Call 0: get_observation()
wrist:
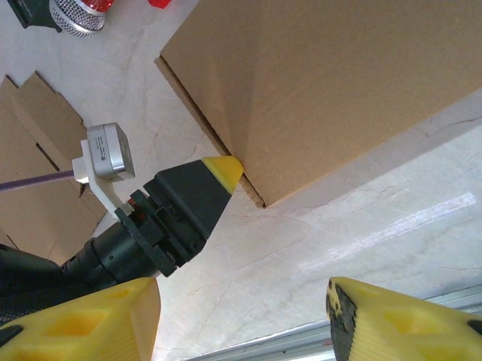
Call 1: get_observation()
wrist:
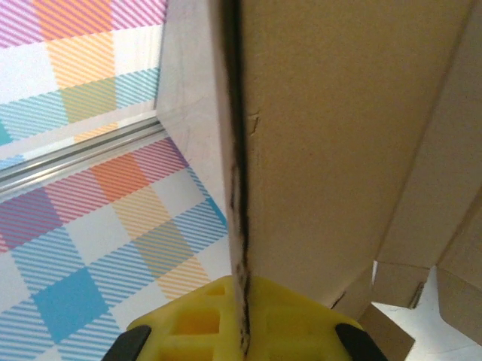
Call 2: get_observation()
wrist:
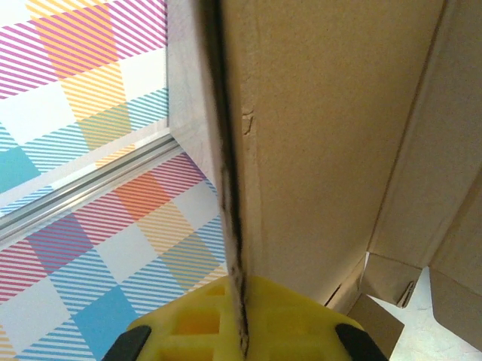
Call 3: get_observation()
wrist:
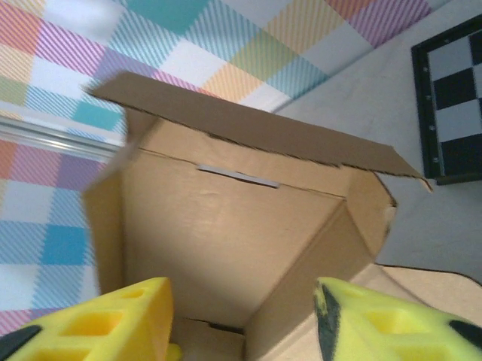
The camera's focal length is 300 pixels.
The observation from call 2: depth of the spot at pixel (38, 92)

Approximately 0.394 meters.

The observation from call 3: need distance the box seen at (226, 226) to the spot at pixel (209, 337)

Approximately 0.204 meters.

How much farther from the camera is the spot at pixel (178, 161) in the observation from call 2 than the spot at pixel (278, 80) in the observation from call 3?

0.131 meters.

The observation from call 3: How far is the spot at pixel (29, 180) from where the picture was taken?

Approximately 0.654 meters.

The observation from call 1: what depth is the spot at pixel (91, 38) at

Approximately 0.405 meters.

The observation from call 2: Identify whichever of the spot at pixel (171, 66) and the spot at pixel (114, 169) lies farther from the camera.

The spot at pixel (114, 169).

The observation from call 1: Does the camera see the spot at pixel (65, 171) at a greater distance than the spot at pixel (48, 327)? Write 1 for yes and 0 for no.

1

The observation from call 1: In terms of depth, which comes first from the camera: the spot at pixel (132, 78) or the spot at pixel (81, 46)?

The spot at pixel (81, 46).

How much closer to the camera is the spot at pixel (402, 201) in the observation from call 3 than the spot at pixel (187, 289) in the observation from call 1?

0.162 meters.

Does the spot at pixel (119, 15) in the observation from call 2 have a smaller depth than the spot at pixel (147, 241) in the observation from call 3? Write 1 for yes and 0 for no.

0

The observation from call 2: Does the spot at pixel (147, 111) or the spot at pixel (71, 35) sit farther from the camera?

The spot at pixel (147, 111).

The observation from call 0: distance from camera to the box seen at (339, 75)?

Approximately 0.199 meters.

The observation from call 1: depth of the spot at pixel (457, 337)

Approximately 0.281 meters.

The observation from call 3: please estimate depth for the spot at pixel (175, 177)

Approximately 0.208 meters.

